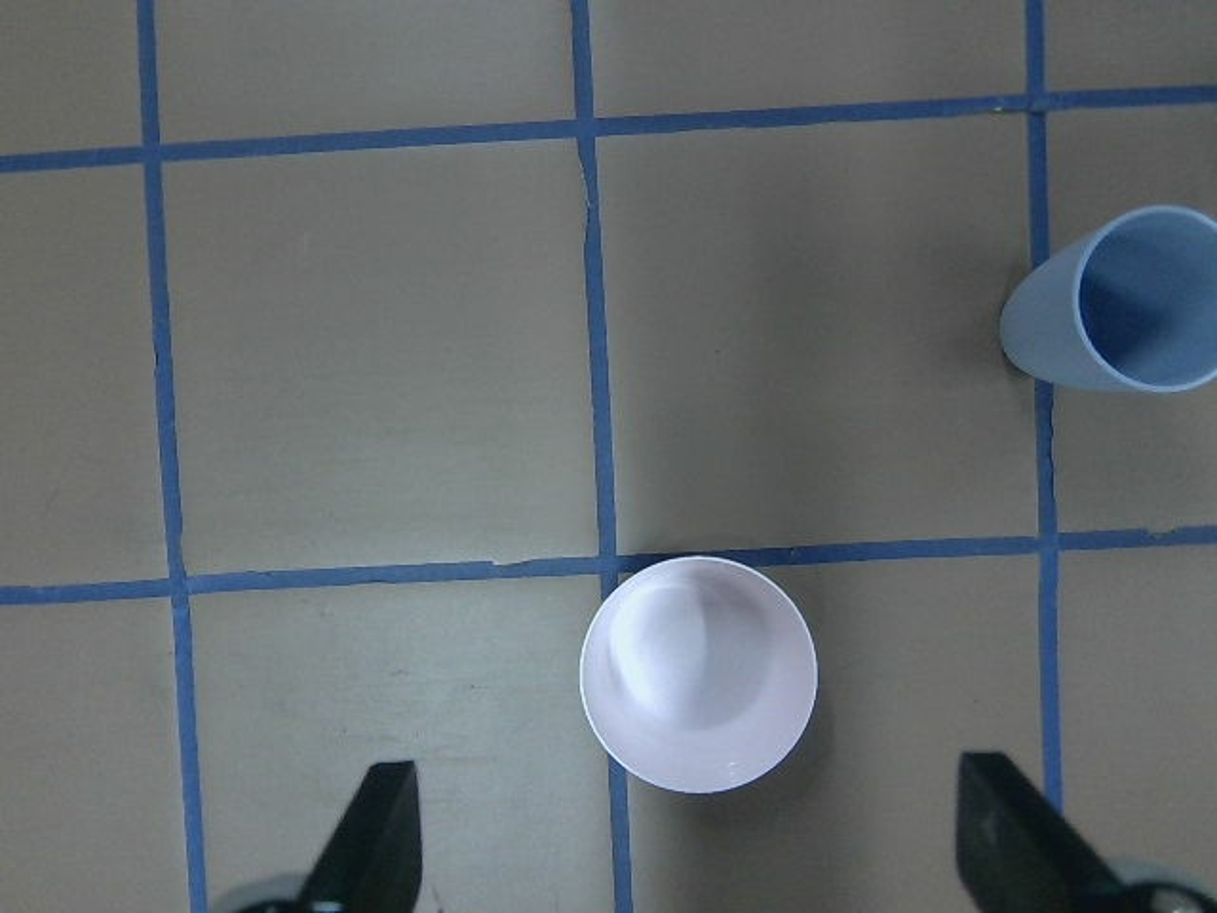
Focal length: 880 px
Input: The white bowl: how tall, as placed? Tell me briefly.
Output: I'd say 4.0 centimeters.
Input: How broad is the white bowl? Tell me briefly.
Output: Close to 12.0 centimeters.
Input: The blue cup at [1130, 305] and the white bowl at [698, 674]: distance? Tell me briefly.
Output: Looks like 29.4 centimeters.
